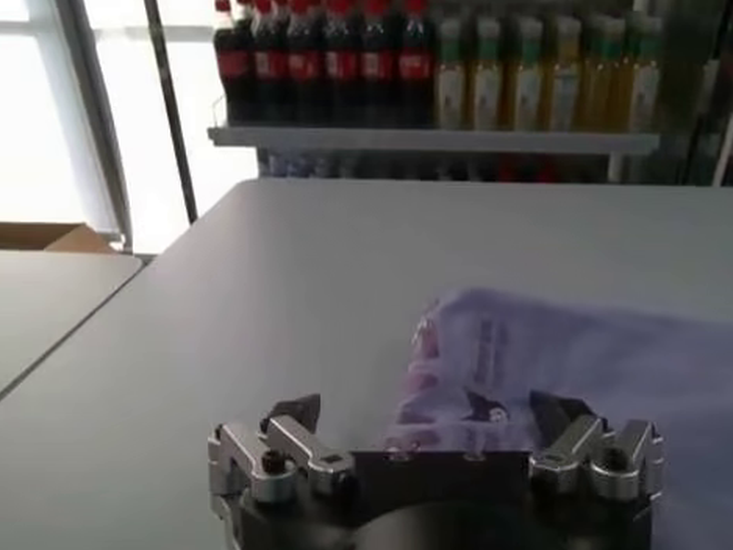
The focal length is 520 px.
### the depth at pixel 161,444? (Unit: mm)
253mm

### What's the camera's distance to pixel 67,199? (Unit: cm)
201.6cm

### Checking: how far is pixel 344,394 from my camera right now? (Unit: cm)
27.4cm

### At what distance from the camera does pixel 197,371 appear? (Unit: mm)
297mm

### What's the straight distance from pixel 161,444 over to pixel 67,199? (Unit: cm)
207.6cm

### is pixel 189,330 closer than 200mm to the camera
no

